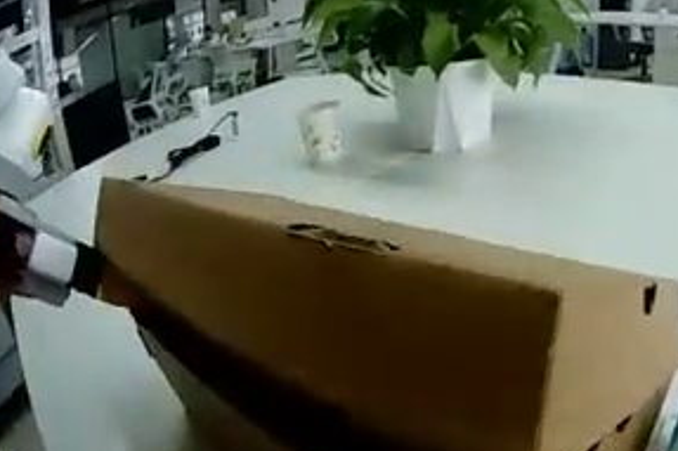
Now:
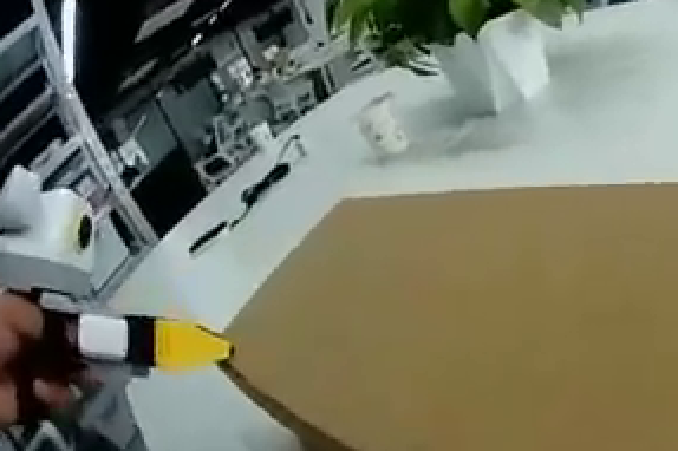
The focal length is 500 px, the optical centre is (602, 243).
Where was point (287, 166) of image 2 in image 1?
[218, 139]
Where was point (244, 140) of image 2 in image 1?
[177, 96]
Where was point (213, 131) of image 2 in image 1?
[152, 76]
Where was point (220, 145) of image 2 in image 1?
[154, 93]
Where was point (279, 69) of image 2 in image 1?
[230, 36]
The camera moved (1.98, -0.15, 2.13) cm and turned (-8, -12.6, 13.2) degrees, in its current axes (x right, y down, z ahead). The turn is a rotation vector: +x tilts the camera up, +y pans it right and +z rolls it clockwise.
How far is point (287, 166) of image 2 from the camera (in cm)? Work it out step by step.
Same point in image 1: (218, 139)
Lens distortion: too large to triangulate
Depth ≈ 88.9 cm
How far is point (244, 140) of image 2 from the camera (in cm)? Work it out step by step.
Same point in image 1: (177, 96)
Lens distortion: too large to triangulate
Depth ≈ 426.4 cm
